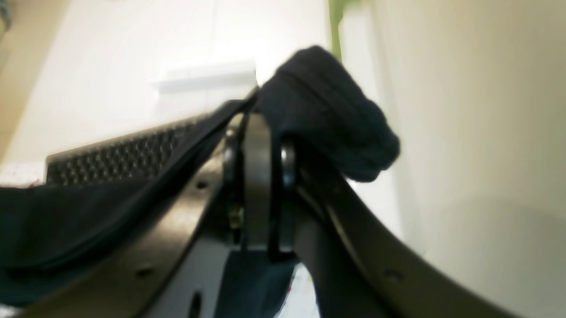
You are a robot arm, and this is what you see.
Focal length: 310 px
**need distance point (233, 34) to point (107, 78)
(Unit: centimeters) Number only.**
27.6

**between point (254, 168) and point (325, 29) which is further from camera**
point (325, 29)

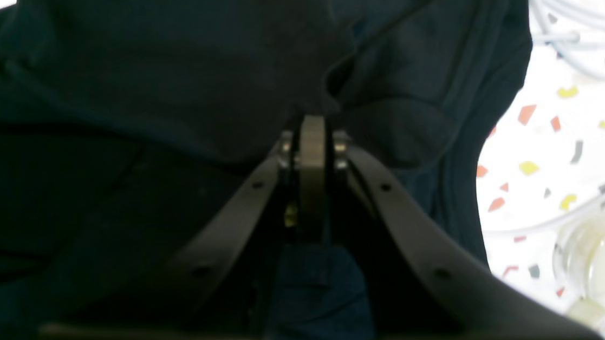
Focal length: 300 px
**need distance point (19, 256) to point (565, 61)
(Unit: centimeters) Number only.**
32.7

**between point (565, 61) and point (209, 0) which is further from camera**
point (565, 61)

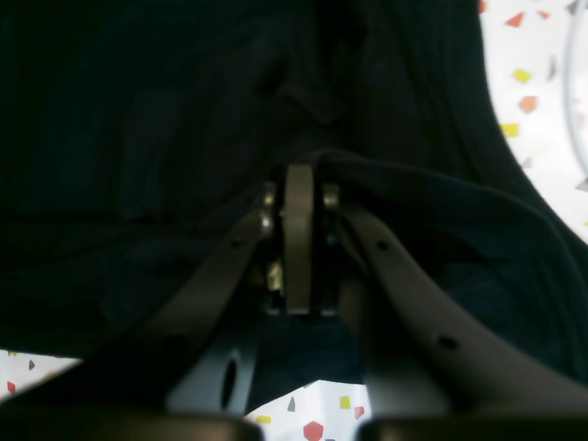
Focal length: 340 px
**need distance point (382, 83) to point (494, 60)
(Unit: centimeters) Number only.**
6.1

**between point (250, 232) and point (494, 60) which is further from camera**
point (494, 60)

